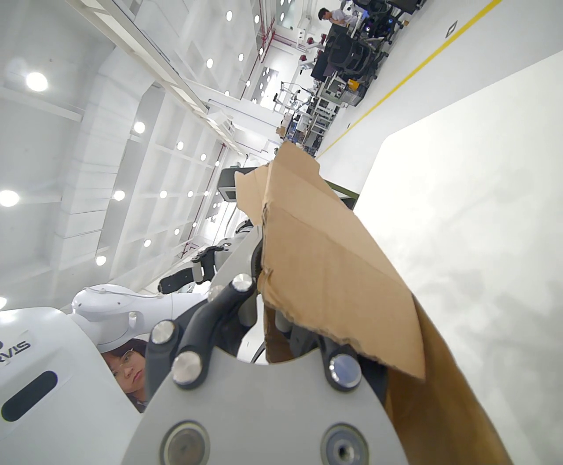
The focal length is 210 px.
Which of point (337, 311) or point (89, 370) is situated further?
point (89, 370)

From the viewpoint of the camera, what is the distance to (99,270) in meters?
4.303

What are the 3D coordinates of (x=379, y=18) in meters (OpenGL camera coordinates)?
(1.526, 2.899, -2.721)

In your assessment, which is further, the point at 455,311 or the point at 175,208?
the point at 175,208

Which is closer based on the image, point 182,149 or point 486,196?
point 486,196

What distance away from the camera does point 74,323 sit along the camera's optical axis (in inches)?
13.23

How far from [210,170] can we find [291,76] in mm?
3706

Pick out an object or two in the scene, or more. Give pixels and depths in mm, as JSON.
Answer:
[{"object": "carton", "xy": [334, 273], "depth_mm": 74}]

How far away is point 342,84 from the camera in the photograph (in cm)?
359.8

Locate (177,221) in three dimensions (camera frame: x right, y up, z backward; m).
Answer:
(-2.879, 0.048, -6.305)

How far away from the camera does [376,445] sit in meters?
0.042

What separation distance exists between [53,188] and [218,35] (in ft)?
14.621

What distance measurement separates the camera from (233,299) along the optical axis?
0.259ft

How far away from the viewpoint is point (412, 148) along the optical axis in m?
0.458

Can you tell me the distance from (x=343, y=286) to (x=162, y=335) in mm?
64

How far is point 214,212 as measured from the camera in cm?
685.3

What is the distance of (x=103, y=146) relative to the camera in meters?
3.486

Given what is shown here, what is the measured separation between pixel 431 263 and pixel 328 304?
32.7 centimetres
